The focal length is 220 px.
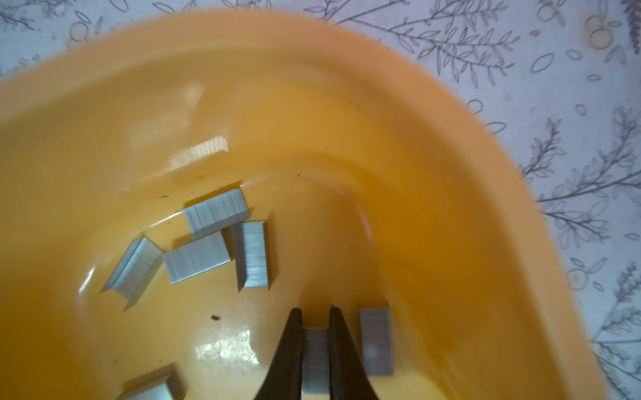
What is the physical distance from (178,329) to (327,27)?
5.48 inches

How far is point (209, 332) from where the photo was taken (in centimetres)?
9.9

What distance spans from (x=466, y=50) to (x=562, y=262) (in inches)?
3.67

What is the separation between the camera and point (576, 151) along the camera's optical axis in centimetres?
9.3

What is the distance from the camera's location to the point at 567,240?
95mm

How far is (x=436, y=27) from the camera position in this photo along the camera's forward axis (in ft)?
0.308

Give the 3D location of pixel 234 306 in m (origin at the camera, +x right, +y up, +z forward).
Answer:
(-0.036, -0.046, 0.098)

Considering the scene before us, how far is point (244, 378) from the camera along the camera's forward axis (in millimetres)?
99

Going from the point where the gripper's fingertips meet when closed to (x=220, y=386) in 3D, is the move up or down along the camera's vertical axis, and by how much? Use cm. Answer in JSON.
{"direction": "down", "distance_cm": 2.9}

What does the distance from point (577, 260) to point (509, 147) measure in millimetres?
53

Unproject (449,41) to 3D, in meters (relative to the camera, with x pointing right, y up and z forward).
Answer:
(0.056, 0.060, 0.094)

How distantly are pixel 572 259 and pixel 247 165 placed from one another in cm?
14.2

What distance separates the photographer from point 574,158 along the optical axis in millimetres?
94

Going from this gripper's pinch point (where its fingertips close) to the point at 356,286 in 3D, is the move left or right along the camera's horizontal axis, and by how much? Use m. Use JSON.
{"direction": "right", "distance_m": 0.018}

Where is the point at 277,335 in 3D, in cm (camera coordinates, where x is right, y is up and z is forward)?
(-1.7, -5.8, 9.7)

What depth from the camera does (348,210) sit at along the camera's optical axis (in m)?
0.094

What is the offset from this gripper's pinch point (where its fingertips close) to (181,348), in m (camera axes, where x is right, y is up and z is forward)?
(-0.059, -0.014, 0.005)

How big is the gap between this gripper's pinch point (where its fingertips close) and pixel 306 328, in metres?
0.005

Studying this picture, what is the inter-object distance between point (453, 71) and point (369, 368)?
122 mm

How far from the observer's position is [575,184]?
0.094 m

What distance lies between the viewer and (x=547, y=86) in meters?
0.093

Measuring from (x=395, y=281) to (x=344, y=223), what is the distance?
0.031 m
